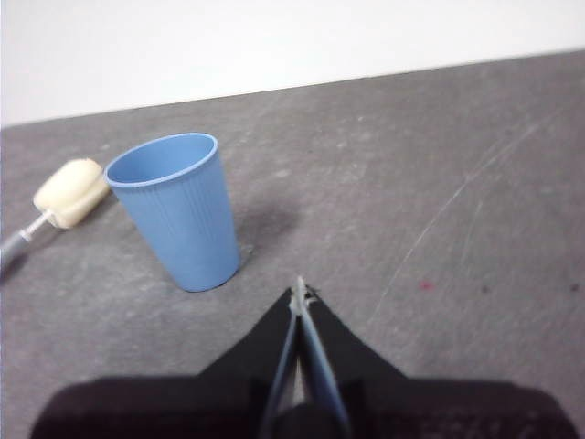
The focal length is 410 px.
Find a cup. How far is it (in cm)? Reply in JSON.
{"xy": [167, 182], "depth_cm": 26.3}
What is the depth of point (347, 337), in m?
0.096
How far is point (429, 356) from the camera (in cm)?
24.3
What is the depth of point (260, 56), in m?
0.734
